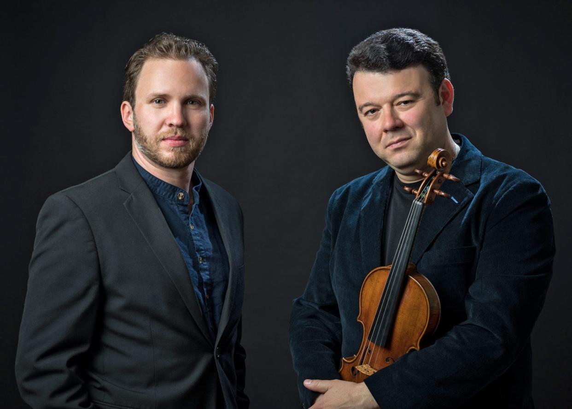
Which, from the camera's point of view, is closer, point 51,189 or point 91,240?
point 91,240

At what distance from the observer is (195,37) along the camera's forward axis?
13.7ft

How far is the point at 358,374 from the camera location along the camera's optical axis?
2.16 m

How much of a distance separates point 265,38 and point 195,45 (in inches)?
70.2

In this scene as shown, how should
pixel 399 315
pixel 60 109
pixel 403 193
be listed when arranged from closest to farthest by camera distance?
pixel 399 315, pixel 403 193, pixel 60 109

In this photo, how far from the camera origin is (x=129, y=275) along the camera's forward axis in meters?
2.22

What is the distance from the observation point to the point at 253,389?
14.0 feet

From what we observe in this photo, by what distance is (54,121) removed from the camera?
3.99 metres

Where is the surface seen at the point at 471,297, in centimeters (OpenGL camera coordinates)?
(60, -30, -208)

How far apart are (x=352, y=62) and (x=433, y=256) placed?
0.75 m

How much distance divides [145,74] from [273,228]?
1.99 m

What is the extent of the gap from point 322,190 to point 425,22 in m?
1.26

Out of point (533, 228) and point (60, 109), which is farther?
point (60, 109)

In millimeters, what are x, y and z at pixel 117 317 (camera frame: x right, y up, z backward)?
(-582, -389, -2215)

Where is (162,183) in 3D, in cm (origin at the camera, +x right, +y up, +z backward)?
(-47, 8, -246)

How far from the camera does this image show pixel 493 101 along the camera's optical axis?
4094 mm

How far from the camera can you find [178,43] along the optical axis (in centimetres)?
247

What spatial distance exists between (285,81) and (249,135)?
0.43 m

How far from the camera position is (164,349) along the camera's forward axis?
224 cm

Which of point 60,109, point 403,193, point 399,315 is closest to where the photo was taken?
point 399,315

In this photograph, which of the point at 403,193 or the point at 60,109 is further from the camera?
the point at 60,109

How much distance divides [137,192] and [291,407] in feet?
8.01

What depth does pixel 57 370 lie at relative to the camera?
2115mm
